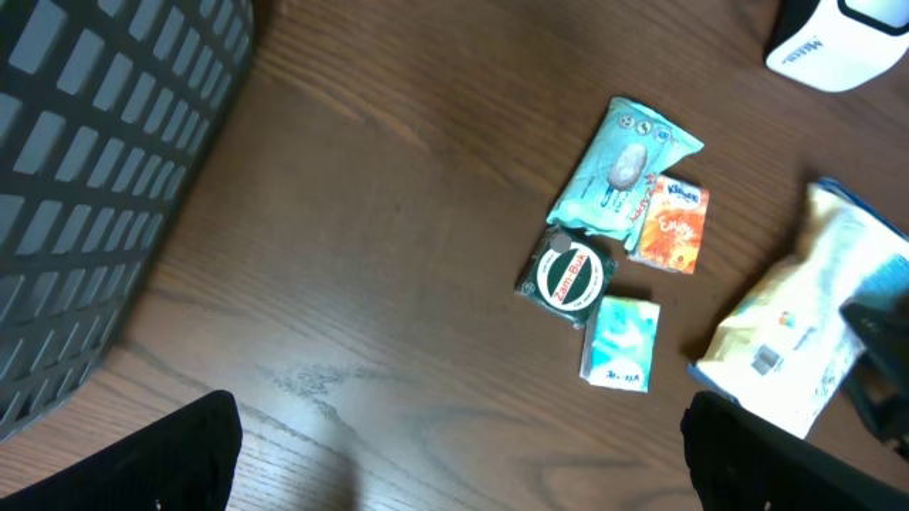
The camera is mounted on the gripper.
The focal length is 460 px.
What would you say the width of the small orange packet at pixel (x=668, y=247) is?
roughly 5.0 cm
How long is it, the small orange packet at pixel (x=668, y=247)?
It measures roughly 7.2 cm.
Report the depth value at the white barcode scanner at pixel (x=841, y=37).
It's roughly 37.6 cm from the lens.
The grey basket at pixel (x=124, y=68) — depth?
Estimated at 20.8 cm.
